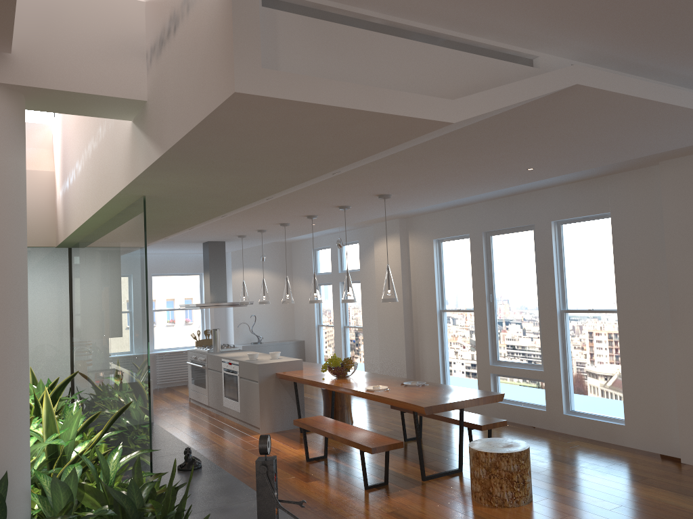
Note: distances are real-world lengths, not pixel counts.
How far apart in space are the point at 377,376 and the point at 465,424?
1274 mm

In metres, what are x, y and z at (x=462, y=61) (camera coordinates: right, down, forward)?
(0.49, -0.83, 2.51)

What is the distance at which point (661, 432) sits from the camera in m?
5.61

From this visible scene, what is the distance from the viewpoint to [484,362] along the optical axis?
24.9ft

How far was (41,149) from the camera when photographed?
662 cm

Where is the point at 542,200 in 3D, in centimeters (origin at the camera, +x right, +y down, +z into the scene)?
(221, -67, 678)

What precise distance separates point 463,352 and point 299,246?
16.2ft

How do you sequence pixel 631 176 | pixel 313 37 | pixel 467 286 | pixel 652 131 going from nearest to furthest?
pixel 313 37 → pixel 652 131 → pixel 631 176 → pixel 467 286

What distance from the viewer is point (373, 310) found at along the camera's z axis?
32.0 ft

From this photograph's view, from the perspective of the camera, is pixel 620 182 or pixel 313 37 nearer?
pixel 313 37

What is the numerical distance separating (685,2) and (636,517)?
339 cm

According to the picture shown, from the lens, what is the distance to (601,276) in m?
6.28

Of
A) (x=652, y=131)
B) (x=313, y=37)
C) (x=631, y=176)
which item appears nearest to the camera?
(x=313, y=37)

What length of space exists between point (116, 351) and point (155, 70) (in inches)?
93.2

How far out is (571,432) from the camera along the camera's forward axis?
6475 mm

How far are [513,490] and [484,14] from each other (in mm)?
3464

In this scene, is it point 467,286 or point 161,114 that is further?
point 467,286

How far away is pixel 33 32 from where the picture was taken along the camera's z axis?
8.44 ft

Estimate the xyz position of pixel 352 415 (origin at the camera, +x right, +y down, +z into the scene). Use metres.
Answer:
(0.08, 2.08, 7.97)

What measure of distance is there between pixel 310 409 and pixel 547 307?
3.68m

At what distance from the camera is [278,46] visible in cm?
207

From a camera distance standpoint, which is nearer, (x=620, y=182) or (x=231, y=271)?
(x=620, y=182)

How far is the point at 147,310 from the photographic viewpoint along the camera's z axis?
351cm
